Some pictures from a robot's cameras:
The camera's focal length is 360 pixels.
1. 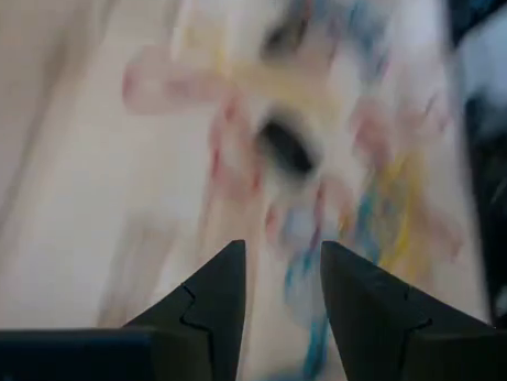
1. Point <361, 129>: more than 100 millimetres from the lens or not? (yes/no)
yes
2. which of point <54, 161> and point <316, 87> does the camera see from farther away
Point <316, 87>, it's more distant.
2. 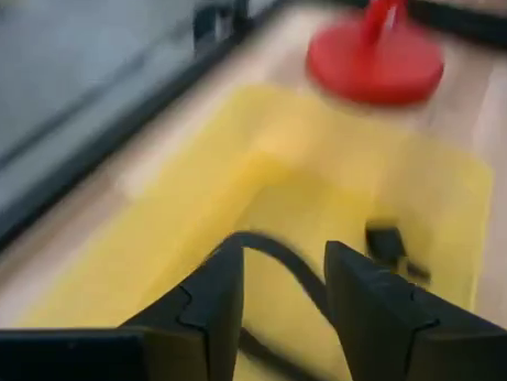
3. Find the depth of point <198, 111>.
Roughly 354 millimetres from the viewpoint.
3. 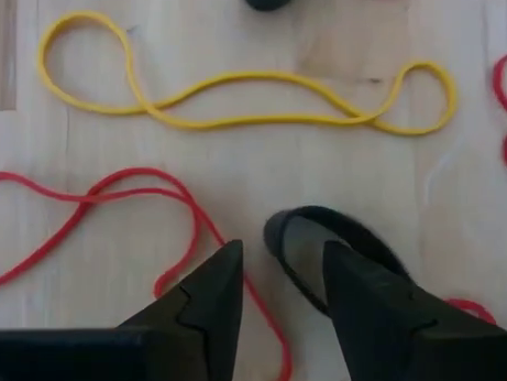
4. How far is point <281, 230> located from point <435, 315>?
~56 millimetres
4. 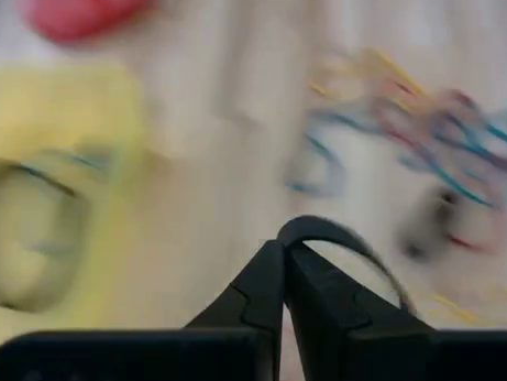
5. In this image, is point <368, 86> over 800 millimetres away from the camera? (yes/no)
no
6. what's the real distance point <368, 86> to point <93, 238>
Around 266 millimetres.
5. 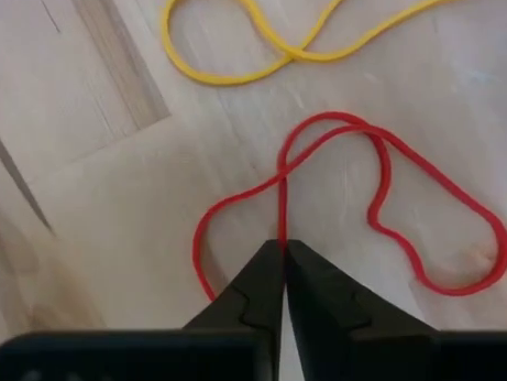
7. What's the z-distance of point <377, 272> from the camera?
I'd estimate 92 millimetres.
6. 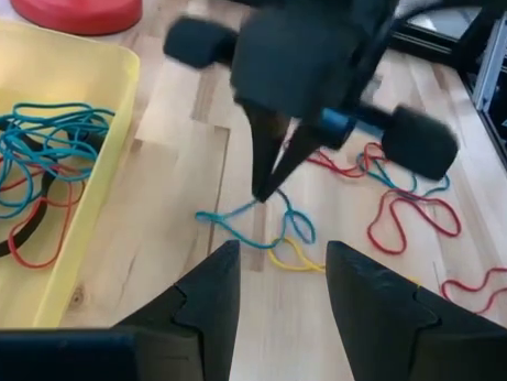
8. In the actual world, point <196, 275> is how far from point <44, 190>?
Just about 238 millimetres.
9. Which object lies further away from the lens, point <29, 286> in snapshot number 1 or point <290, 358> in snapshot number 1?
Probably point <290, 358> in snapshot number 1.
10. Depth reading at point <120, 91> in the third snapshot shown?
Its depth is about 113 millimetres.
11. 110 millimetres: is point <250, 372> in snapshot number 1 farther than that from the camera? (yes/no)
yes
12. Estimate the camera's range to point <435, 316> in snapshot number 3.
Around 62 millimetres.
